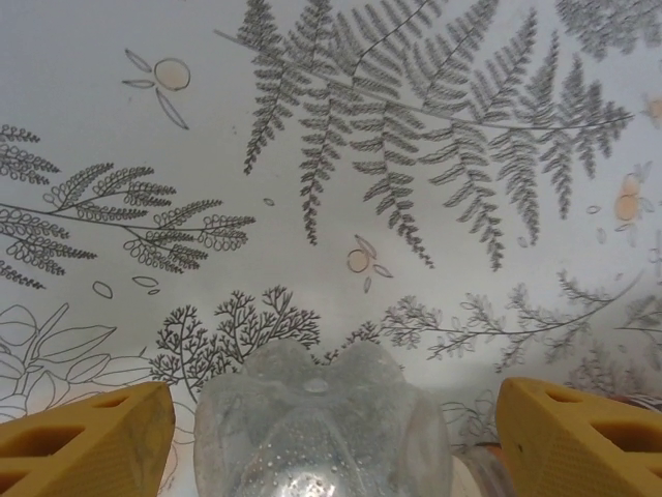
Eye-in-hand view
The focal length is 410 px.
Point (168, 84) has a depth from the camera of ten centimetres.
Point (562, 224) has a depth from the camera of sixteen centimetres.
Point (76, 240) has a depth from the camera of ten centimetres.
Point (330, 121) has a depth from the camera of twelve centimetres.
